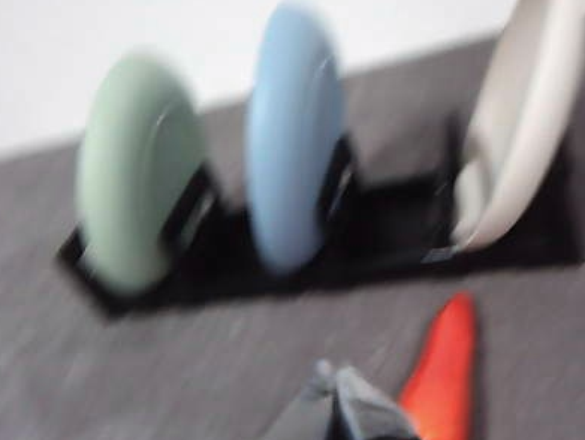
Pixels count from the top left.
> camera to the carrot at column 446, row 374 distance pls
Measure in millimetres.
The carrot at column 446, row 374 sits about 372 millimetres away.
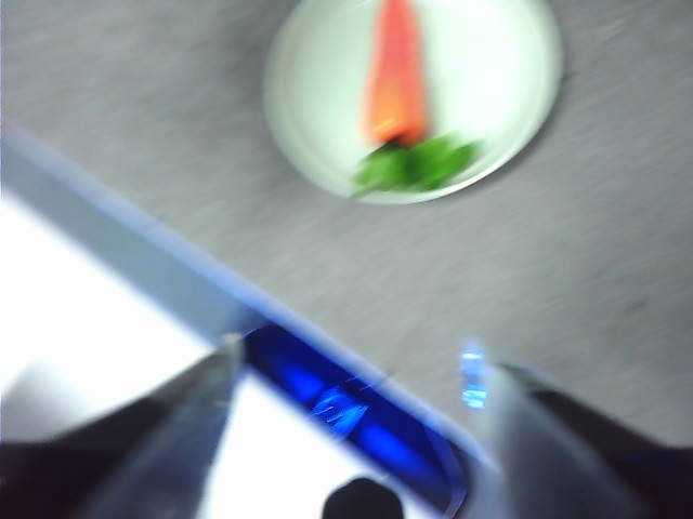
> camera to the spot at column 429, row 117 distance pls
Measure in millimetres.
The spot at column 429, row 117 sits about 356 millimetres away.
